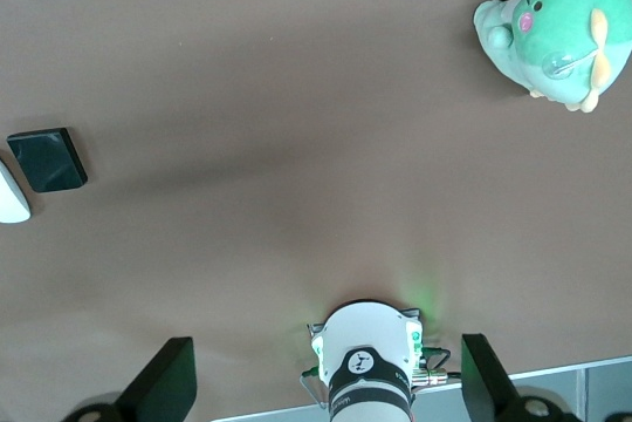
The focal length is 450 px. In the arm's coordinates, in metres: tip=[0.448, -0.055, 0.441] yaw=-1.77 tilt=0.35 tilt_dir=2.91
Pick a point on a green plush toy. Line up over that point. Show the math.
Green plush toy: at (562, 39)
Going straight down, the gripper lands at: (349, 64)
Gap right in the image ≈ 0.185 m
Gap up in the image ≈ 0.059 m
Image right, in the arm's axes = (cos(yaw), sin(yaw)) = (cos(-1.77), sin(-1.77)) = (-0.198, -0.980)
Image up, in the arm's axes = (-sin(yaw), cos(yaw)) = (0.980, -0.198)
Move = gap right · image right + gap up · image up = 0.185 · (-0.198, -0.980) + 0.059 · (0.980, -0.198) = (0.021, -0.193) m
Goal = tip + move = (0.448, -0.055) + (0.021, -0.193) = (0.469, -0.248) m
Length of the move = √(0.021² + (-0.193)²) = 0.194 m
Lined up before the move (within 0.02 m)? 0.194 ≥ 0.02, so no
